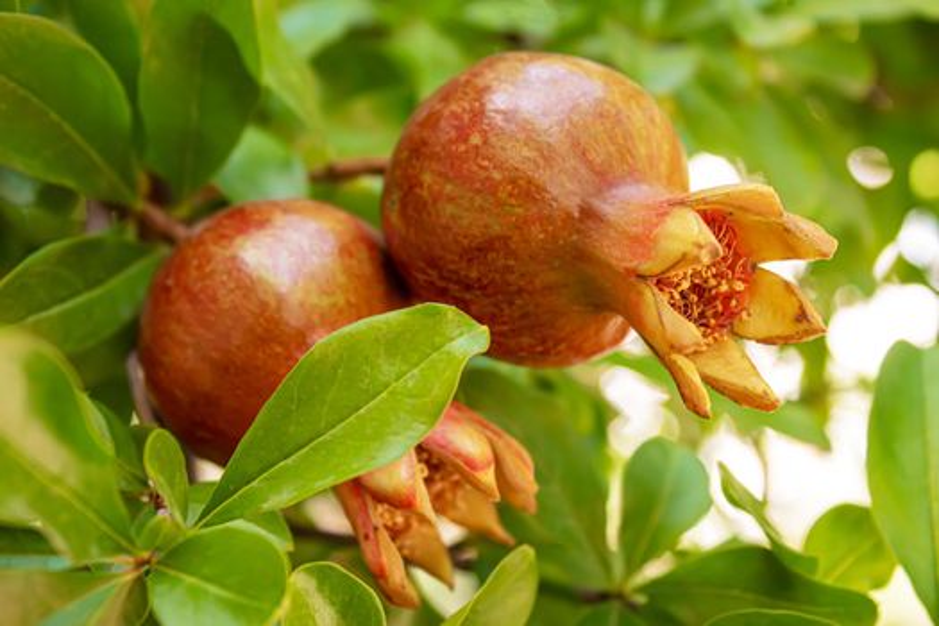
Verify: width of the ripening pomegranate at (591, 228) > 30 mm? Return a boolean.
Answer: true
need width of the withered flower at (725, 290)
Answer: About 46 mm, judging by the image.
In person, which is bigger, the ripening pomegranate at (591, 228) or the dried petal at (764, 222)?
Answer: my pick is the ripening pomegranate
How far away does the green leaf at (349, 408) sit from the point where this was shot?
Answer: I'd estimate 327 mm.
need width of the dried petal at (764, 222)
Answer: 13 mm or so.
